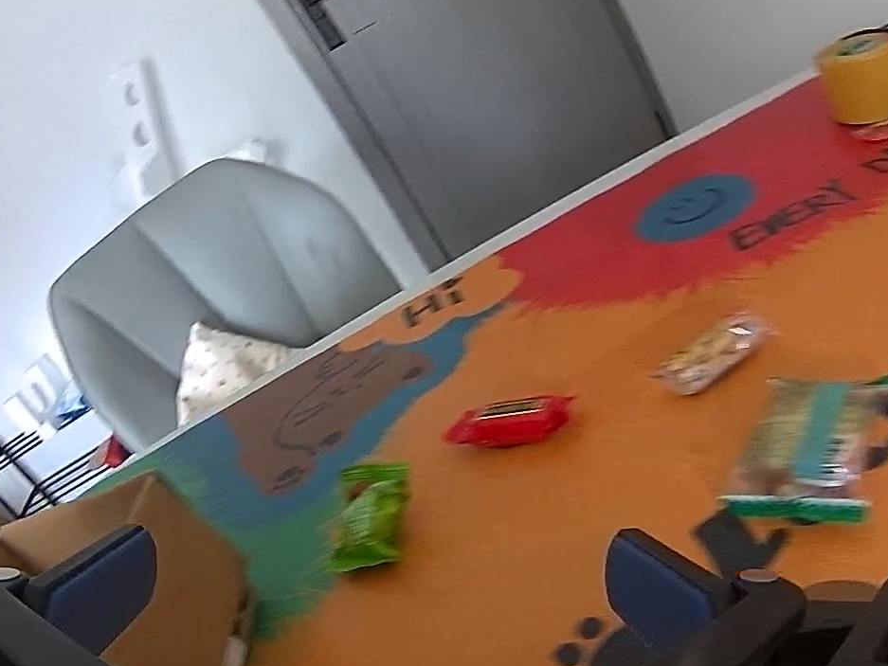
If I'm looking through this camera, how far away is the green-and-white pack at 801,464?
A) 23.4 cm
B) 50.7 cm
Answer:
A) 23.4 cm
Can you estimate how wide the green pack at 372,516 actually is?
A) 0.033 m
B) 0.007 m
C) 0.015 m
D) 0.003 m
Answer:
A) 0.033 m
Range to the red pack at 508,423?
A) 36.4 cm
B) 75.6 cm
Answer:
A) 36.4 cm
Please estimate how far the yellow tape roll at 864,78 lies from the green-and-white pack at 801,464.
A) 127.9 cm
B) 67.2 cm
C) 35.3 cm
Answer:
C) 35.3 cm
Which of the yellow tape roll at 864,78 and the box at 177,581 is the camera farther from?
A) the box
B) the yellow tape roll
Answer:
B) the yellow tape roll
